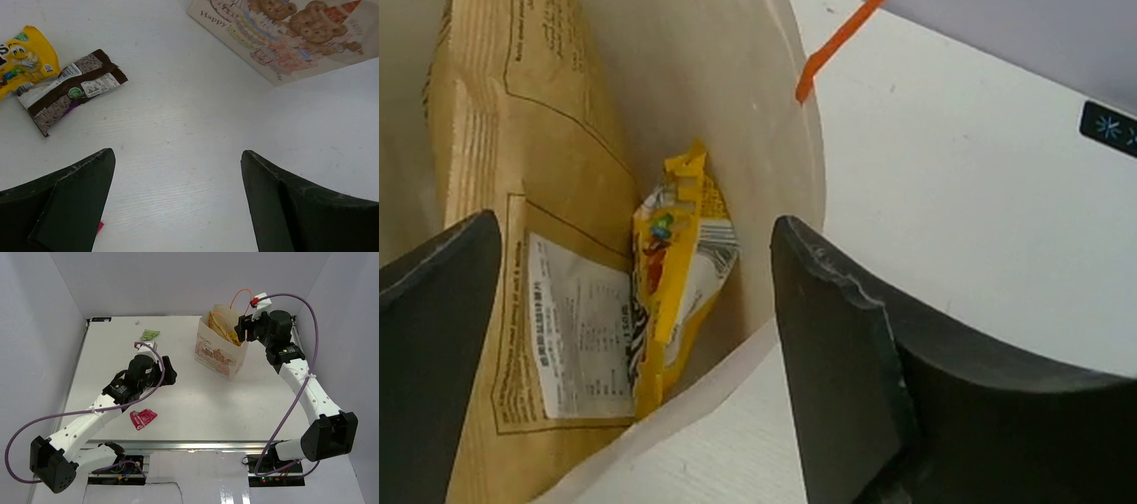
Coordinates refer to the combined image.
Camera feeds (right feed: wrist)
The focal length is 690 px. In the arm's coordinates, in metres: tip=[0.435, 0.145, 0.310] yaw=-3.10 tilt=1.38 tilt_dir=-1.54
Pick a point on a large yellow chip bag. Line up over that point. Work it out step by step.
Large yellow chip bag: pixel (523, 250)
Where the gripper would land: (620, 412)
Offset right in the image ≈ -0.035 m
Offset up in the image ≈ 0.023 m
Image right, in the arm's axes = (cos(yaw), sin(yaw)) = (cos(-3.10), sin(-3.10)) = (-0.999, -0.042)
Image up, in the arm's axes = (-sin(yaw), cos(yaw)) = (0.042, -0.999)
Move = offset right × image right + offset up × image up = -0.035 × (-0.999, -0.042) + 0.023 × (0.042, -0.999) = (0.036, -0.022) m
Goal = tip + move = (0.435, 0.145) + (0.036, -0.022) = (0.471, 0.123) m
Length of the move = √(0.036² + (-0.022)²) = 0.042 m
Lined up already (within 0.02 m)? 0.042 ≥ 0.02, so no
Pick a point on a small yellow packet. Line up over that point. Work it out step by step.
Small yellow packet: pixel (677, 268)
Where the gripper would land: (620, 412)
Offset right in the image ≈ 0.019 m
Offset up in the image ≈ 0.035 m
Image right, in the arm's axes = (cos(yaw), sin(yaw)) = (cos(-3.10), sin(-3.10)) = (-0.999, -0.042)
Image up, in the arm's axes = (-sin(yaw), cos(yaw)) = (0.042, -0.999)
Move = offset right × image right + offset up × image up = 0.019 × (-0.999, -0.042) + 0.035 × (0.042, -0.999) = (-0.018, -0.036) m
Goal = tip + move = (0.435, 0.145) + (-0.018, -0.036) = (0.417, 0.109) m
Length of the move = √((-0.018)² + (-0.036)²) = 0.040 m
Lined up already (within 0.02 m)? 0.040 ≥ 0.02, so no
